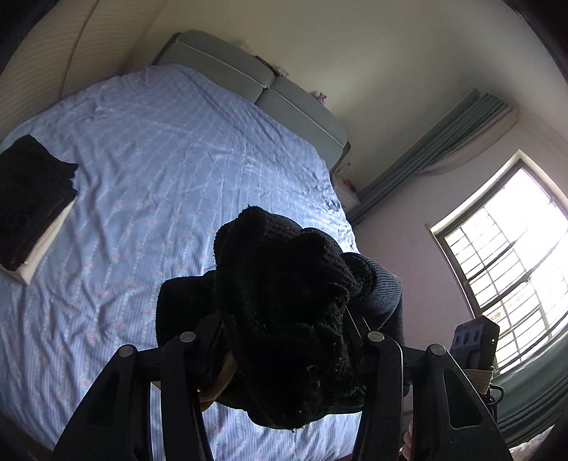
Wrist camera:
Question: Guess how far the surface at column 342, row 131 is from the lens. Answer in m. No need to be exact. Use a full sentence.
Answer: From the viewpoint of this photo, the surface at column 342, row 131 is 1.83 meters away.

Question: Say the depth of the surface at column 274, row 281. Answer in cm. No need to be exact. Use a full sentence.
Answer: The surface at column 274, row 281 sits 9 centimeters from the camera.

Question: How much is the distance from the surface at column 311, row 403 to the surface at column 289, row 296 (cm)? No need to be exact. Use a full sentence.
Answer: The surface at column 311, row 403 and the surface at column 289, row 296 sit about 5 centimeters from each other.

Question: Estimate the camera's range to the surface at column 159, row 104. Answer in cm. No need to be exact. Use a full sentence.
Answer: The surface at column 159, row 104 lies at roughly 77 centimeters from the camera.

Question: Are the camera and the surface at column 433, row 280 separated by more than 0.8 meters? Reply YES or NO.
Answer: YES

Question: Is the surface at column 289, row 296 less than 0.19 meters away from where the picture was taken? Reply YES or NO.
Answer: YES

